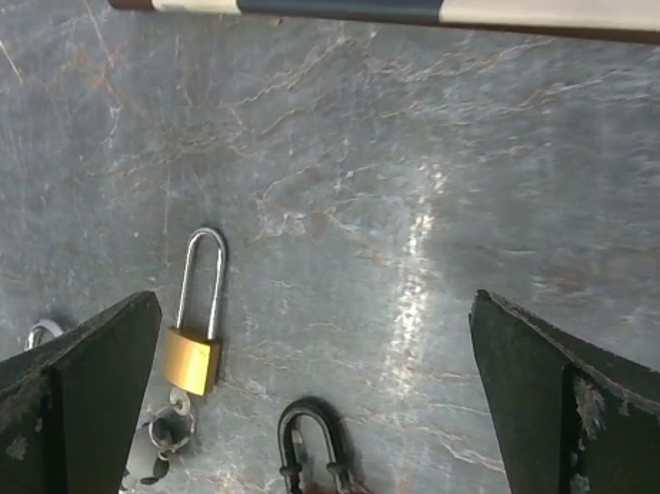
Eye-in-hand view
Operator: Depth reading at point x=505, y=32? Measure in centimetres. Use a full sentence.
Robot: Point x=505, y=32 sits 19.2 centimeters from the camera.
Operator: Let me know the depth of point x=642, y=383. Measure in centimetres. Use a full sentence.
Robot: Point x=642, y=383 has a depth from the camera of 8.7 centimeters.
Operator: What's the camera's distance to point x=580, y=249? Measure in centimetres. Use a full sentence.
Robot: Point x=580, y=249 appears at a camera distance of 18.8 centimeters.
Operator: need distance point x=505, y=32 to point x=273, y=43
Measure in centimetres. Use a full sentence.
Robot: The distance from point x=505, y=32 to point x=273, y=43 is 10.1 centimeters.
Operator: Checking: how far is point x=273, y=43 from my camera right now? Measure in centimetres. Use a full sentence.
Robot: The distance from the camera to point x=273, y=43 is 24.3 centimeters.
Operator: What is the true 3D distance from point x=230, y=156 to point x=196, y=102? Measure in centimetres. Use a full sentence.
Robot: distance from point x=230, y=156 to point x=196, y=102 is roughly 3.4 centimeters
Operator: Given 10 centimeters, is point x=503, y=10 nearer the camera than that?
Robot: no
